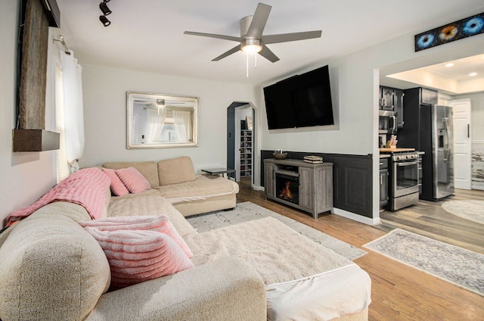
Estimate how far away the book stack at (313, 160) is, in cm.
376.2
